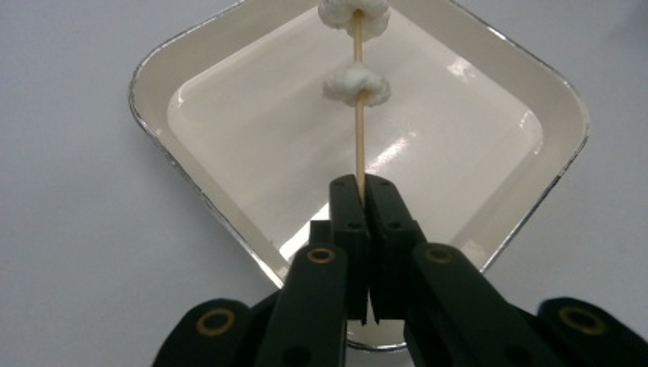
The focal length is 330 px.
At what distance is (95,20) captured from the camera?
166mm

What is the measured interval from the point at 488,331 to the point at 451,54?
0.512 ft

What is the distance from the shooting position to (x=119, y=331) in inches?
4.32

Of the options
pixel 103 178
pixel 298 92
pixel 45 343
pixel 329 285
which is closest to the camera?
pixel 329 285

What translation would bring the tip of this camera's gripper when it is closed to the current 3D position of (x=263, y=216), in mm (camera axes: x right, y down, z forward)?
(-33, 5, 15)

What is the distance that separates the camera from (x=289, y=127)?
0.146 m

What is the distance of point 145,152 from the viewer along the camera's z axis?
0.138 metres

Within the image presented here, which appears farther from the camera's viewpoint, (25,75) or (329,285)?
(25,75)

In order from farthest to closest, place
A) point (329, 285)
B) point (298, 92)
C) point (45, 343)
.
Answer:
point (298, 92) > point (45, 343) > point (329, 285)

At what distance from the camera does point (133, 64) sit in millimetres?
156

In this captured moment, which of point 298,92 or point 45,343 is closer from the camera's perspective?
point 45,343

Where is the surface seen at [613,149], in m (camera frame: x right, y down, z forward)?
(0.138, -0.017, 0.157)

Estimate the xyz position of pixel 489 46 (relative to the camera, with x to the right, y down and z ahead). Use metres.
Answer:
(0.080, -0.067, 0.160)

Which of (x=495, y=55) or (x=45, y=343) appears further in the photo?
(x=495, y=55)

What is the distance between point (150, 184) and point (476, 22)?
0.165 meters

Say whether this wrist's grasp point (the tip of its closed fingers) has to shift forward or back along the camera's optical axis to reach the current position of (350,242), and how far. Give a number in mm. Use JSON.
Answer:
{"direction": "back", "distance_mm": 36}

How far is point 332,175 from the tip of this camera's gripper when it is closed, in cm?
2.7

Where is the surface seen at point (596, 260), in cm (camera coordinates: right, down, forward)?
(11.0, 3.1, 13.3)

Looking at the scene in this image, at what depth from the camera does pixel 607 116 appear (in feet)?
0.541

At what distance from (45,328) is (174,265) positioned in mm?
43

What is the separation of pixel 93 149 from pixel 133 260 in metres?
0.053

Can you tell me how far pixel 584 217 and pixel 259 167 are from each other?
0.458 feet

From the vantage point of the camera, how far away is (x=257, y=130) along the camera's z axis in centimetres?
14.4

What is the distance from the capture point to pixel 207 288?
11.7 centimetres

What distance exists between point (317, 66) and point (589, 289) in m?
0.148

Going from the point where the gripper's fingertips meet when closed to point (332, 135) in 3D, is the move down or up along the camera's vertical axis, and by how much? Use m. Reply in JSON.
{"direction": "up", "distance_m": 0.029}

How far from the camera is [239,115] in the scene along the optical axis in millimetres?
147
